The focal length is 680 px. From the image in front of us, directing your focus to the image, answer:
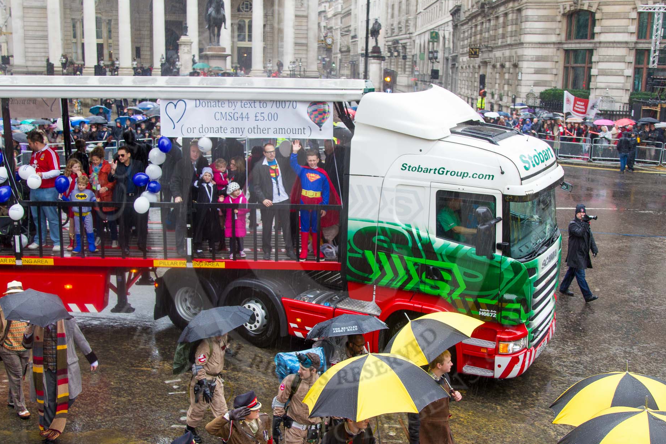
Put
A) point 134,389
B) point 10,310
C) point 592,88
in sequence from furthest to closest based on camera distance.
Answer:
point 592,88 → point 134,389 → point 10,310

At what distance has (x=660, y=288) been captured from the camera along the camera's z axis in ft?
40.1

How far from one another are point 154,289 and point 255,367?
2697 millimetres

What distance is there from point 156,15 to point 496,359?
62.4 metres

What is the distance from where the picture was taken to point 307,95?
28.1 feet

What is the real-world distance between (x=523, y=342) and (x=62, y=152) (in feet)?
40.3

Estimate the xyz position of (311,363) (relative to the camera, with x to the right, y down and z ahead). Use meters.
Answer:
(-0.18, 1.21, 5.80)

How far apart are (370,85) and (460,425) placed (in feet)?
14.6

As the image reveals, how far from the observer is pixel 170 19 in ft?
261

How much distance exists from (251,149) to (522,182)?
4.14m

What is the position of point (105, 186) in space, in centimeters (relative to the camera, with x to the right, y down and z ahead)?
(-320, -50, 948)

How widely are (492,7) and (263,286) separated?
162ft

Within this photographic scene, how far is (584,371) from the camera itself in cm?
874

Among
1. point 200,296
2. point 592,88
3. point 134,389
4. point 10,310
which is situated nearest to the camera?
point 10,310

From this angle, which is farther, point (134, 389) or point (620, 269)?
point (620, 269)

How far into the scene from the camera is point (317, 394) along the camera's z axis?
5.18 meters

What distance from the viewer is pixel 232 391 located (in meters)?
7.66

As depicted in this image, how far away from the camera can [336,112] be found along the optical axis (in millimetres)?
8860

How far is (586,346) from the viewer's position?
9.62 meters

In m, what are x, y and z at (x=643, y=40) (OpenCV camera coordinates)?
(18.12, -10.59, 39.63)

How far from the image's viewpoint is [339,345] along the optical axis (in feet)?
20.8

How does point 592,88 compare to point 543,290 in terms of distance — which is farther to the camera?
point 592,88

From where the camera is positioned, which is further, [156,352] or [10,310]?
[156,352]
